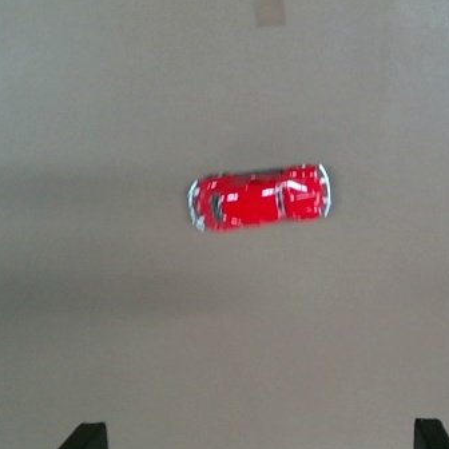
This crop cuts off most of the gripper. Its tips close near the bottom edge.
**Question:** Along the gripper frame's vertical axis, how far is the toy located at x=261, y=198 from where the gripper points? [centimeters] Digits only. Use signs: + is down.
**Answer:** -6.8

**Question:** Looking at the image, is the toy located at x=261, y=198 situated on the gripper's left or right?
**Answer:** left

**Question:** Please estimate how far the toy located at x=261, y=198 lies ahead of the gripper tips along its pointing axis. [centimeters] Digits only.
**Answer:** 26.3

